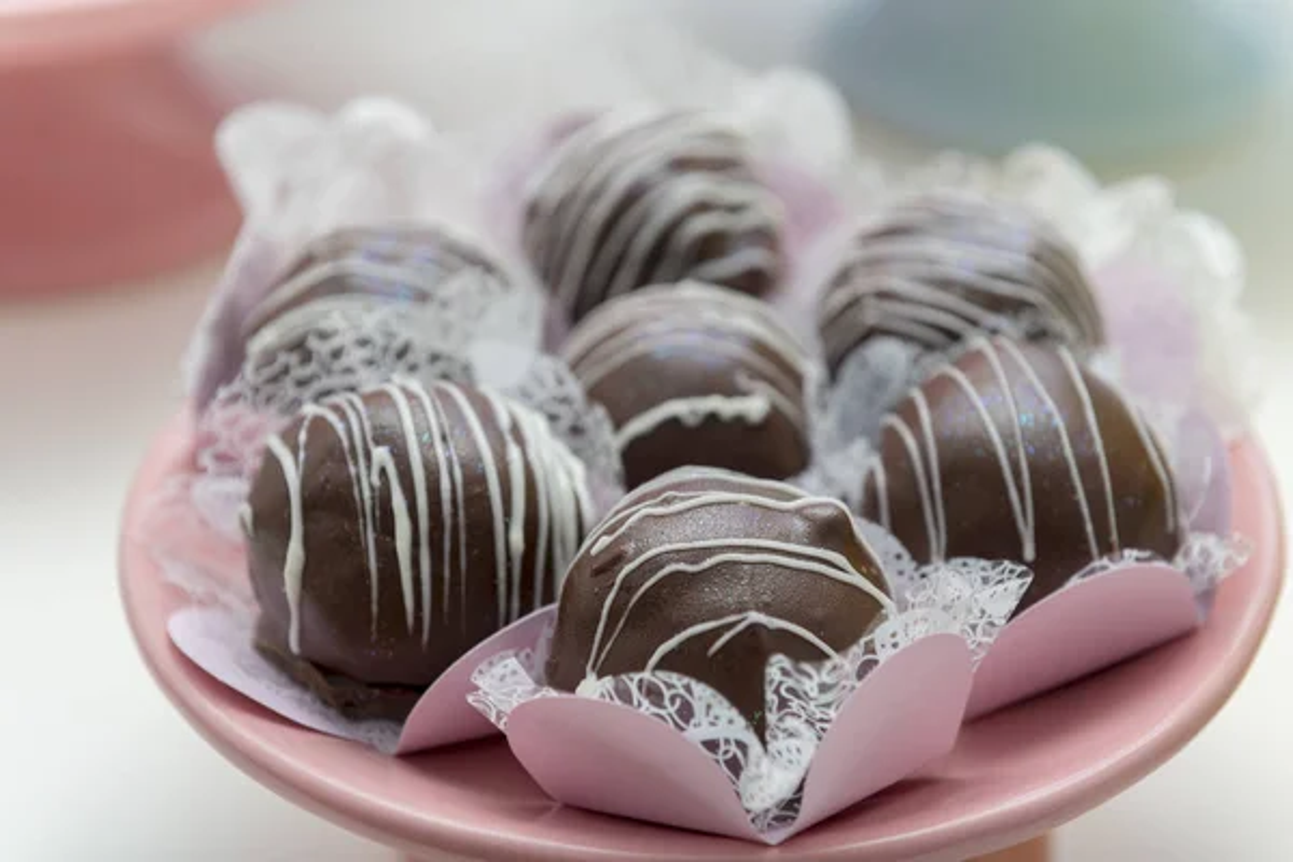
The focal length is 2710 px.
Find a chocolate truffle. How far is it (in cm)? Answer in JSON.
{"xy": [404, 537], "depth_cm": 29.7}
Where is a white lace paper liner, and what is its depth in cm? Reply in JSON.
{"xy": [785, 682], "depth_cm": 27.3}
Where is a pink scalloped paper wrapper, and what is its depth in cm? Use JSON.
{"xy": [703, 789], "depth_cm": 26.9}
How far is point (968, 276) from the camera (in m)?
0.348
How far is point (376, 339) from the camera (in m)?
0.336
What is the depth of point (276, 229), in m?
0.374
